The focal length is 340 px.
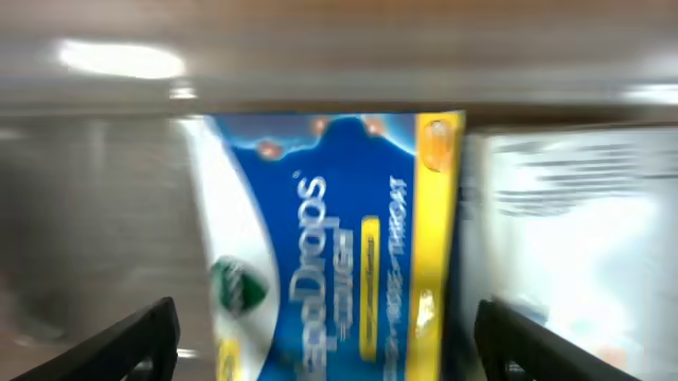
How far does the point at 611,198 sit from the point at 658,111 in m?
0.07

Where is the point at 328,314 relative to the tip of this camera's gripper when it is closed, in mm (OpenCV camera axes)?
(-2, 5, 15)

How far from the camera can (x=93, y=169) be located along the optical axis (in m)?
0.14

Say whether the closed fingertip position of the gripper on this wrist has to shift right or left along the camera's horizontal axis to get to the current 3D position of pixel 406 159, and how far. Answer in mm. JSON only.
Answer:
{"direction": "right", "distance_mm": 21}

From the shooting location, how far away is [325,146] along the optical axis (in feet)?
0.34

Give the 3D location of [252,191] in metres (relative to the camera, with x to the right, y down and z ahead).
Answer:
(-0.025, 0.001, 0.105)

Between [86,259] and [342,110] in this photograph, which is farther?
[86,259]

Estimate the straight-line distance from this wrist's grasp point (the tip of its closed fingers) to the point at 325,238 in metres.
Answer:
0.02

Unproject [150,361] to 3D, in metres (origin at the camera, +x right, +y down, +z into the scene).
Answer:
(-0.043, 0.040, 0.080)

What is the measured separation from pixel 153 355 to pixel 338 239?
2.19 inches

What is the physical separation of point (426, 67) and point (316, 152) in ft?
0.19

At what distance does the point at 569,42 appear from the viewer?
0.12 meters

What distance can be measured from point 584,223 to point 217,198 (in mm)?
104

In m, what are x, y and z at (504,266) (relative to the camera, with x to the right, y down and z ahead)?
(0.047, 0.021, 0.095)

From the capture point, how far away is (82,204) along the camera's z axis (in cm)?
14.9

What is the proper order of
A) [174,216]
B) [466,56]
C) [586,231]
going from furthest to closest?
[174,216], [466,56], [586,231]

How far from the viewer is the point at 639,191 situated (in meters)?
0.09

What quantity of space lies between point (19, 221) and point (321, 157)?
0.15 m

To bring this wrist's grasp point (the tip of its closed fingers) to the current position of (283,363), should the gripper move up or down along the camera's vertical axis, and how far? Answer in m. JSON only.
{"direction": "down", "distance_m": 0.024}

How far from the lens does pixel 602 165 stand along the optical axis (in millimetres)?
86

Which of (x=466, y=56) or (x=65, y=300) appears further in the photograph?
(x=65, y=300)

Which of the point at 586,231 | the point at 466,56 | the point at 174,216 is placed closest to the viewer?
the point at 586,231

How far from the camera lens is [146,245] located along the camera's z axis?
0.15 meters

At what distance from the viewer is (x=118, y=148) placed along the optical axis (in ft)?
0.47

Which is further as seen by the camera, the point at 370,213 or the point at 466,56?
the point at 466,56

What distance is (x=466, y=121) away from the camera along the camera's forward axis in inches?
5.09

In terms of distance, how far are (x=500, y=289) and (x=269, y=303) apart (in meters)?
0.07
